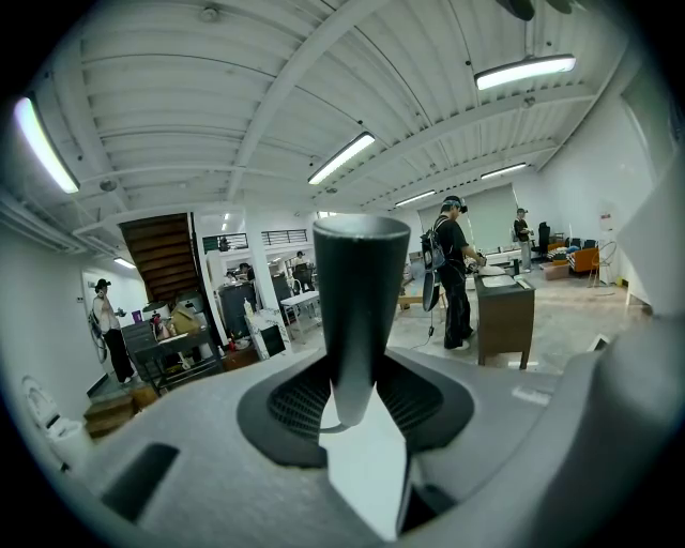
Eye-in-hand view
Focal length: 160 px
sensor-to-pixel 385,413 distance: 3 feet
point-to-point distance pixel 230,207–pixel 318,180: 5 feet
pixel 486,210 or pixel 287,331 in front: pixel 287,331
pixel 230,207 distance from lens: 8 feet
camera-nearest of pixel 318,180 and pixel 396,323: pixel 318,180
